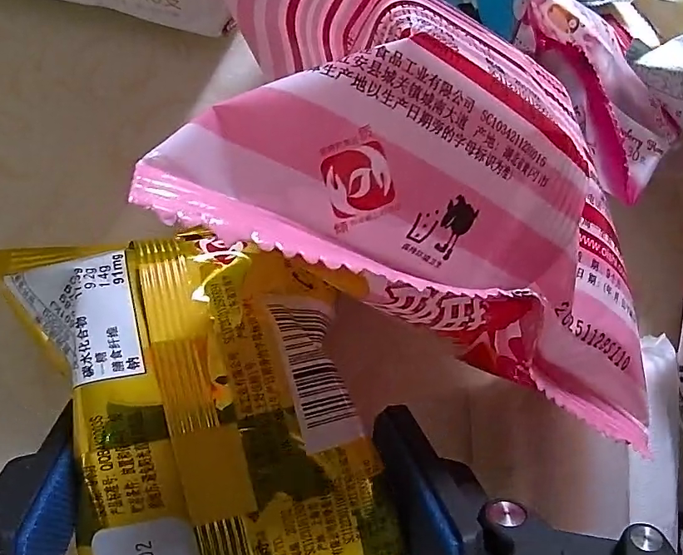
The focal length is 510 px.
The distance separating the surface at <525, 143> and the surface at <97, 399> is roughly 8.9 cm.
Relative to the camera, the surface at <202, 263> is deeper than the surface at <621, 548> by 3.0 cm.
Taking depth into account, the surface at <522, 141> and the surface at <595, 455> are 7.9 cm apart.
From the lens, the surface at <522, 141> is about 8.1 cm away.
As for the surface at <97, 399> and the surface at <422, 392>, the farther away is the surface at <422, 392>.
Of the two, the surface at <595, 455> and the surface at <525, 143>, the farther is the surface at <595, 455>.
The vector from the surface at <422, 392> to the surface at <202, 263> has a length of 6.9 cm.
